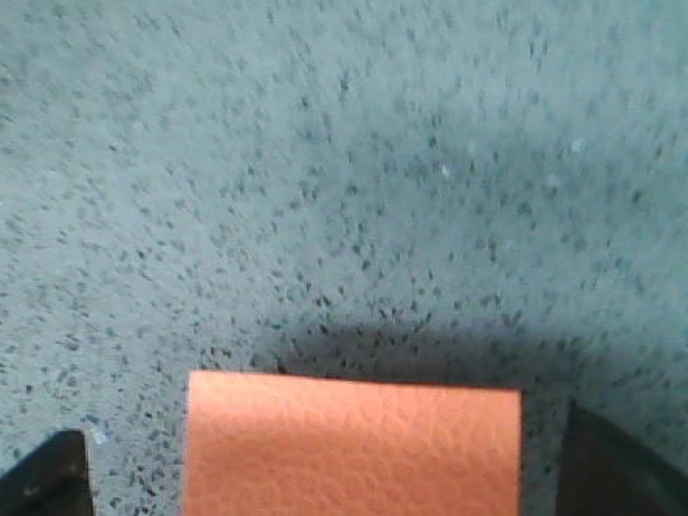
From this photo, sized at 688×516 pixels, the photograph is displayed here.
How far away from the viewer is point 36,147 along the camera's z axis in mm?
213

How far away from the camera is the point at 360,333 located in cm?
20.0

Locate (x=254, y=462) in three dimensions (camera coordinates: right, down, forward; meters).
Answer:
(-0.016, 0.036, 0.134)

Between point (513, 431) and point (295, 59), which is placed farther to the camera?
point (295, 59)

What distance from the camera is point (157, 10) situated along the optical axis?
0.222 m

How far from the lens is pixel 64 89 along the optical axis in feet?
0.712

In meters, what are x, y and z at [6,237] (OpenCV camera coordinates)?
(-0.093, -0.006, 0.208)

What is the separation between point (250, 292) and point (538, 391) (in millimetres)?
79

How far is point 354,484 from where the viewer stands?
13.2cm

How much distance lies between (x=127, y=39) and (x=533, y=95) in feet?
0.381

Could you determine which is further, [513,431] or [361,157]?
[361,157]

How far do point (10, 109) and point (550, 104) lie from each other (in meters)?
0.152

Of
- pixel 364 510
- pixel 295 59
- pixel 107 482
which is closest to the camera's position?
pixel 364 510

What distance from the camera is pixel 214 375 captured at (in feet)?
0.452

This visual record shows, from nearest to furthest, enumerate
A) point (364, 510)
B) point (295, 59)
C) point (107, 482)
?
point (364, 510) → point (107, 482) → point (295, 59)

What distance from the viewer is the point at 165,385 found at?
198 millimetres

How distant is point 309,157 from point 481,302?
0.061m

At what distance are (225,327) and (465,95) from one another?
0.301ft

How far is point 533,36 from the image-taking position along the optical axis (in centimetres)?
21.7

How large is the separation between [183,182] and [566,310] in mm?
108

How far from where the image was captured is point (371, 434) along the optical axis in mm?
134

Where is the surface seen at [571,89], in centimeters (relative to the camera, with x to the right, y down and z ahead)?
(6.2, -4.6, 21.3)

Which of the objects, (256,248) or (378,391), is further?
(256,248)
